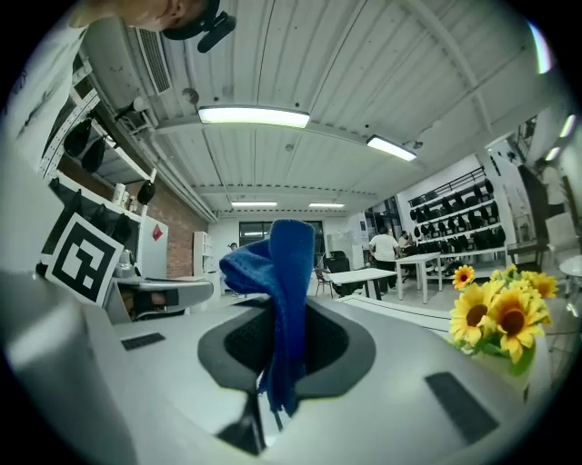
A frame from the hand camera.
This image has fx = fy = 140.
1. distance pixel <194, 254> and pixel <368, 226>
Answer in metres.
6.11
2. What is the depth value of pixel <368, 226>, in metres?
5.15
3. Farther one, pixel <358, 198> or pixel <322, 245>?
pixel <322, 245>
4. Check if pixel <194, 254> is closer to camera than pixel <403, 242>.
yes
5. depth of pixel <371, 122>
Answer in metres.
1.62
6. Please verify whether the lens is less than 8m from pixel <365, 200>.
yes
